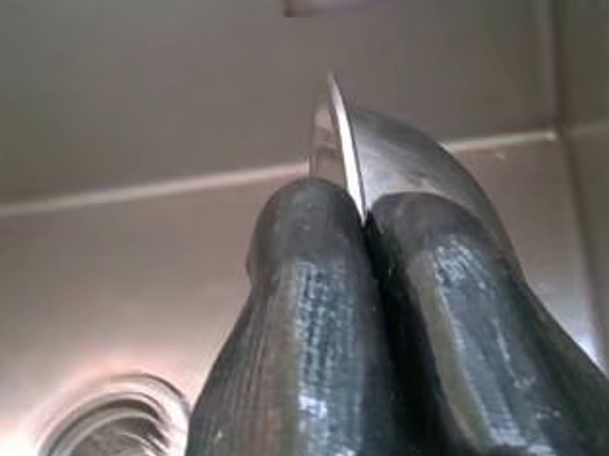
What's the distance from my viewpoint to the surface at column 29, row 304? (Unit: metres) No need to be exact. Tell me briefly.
I'd say 0.51m.
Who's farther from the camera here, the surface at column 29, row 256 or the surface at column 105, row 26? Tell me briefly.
The surface at column 29, row 256, by depth.
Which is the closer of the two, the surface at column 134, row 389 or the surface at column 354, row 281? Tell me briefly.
The surface at column 354, row 281 is closer.
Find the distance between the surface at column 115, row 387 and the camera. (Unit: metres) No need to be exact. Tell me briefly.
Roughly 0.45m.
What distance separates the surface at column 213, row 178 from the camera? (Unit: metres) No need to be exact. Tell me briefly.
The surface at column 213, row 178 sits about 0.52m away.
